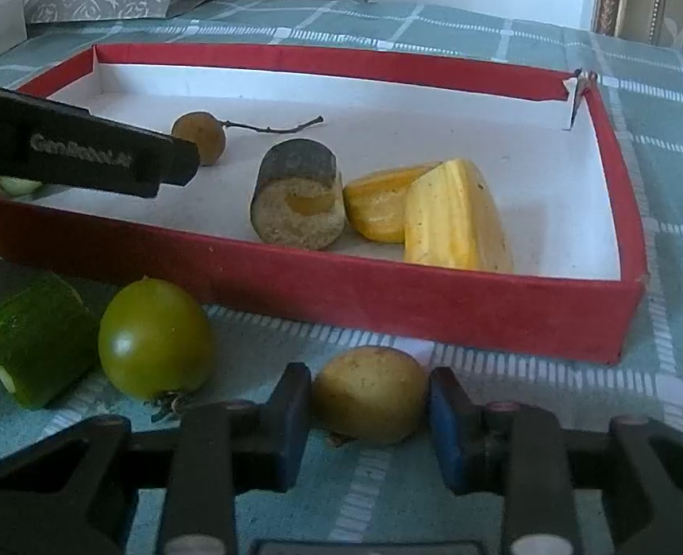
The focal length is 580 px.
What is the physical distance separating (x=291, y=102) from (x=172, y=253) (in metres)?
0.182

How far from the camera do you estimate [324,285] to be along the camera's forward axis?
0.182m

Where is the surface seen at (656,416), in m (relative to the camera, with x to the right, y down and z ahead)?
(0.098, 0.045, 0.164)

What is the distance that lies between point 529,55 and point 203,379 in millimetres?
410

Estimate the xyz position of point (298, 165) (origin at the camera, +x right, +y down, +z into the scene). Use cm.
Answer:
(-1.6, -4.1, 21.6)

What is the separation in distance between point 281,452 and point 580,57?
47.1 centimetres

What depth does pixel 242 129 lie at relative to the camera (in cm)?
31.3

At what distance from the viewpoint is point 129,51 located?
0.353 m

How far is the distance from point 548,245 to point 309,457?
136mm

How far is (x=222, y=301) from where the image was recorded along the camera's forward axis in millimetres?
198

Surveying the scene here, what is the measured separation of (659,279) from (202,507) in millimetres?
213

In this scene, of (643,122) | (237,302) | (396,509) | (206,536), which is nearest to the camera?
(206,536)

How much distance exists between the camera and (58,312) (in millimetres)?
162

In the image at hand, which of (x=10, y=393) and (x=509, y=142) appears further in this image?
(x=509, y=142)

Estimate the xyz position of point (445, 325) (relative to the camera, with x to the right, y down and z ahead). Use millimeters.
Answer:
(32, 15, 182)

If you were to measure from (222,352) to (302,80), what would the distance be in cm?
20.6

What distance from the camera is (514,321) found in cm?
17.5

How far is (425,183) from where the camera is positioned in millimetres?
204

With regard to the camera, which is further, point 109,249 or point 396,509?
point 109,249

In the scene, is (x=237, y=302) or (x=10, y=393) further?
(x=237, y=302)

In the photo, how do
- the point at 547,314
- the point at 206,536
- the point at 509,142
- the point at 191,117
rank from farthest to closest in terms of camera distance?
the point at 509,142
the point at 191,117
the point at 547,314
the point at 206,536

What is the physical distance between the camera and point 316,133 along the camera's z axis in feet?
1.010

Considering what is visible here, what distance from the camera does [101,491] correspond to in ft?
0.231
